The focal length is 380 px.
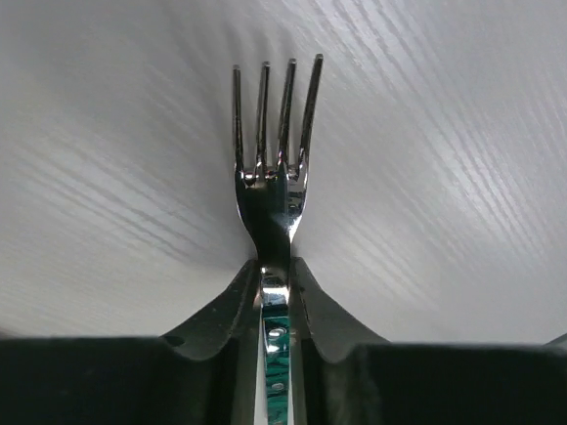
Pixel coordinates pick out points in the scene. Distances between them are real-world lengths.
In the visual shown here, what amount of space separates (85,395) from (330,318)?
6.4 centimetres

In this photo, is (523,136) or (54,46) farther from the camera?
(523,136)

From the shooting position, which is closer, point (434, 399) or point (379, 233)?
point (434, 399)

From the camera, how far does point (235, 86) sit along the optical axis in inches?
4.12

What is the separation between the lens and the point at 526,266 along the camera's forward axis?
6.88 inches

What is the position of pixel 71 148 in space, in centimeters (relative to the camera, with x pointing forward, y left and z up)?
(10.8, 6.0, 1.8)

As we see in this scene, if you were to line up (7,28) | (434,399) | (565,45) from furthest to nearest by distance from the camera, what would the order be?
(565,45) > (7,28) > (434,399)

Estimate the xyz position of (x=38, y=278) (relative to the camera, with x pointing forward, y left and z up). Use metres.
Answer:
(0.134, 0.086, -0.023)

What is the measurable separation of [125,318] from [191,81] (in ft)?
0.329

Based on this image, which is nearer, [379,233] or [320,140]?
[320,140]

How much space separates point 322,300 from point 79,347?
0.073 meters

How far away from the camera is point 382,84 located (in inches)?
4.38

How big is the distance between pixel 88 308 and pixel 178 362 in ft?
0.409

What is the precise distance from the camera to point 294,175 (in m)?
0.123

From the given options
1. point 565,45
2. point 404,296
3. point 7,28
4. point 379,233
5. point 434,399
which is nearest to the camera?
point 434,399

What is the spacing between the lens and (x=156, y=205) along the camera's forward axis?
0.406ft

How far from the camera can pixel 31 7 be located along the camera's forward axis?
8.7cm

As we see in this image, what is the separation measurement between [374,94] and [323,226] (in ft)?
0.163

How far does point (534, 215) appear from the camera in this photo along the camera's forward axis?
15.5 cm

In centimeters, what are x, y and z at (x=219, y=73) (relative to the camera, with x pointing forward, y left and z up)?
(10.2, 1.7, 3.7)

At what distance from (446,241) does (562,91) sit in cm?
6.6

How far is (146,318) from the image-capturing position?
0.505ft

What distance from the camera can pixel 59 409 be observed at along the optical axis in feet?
0.099
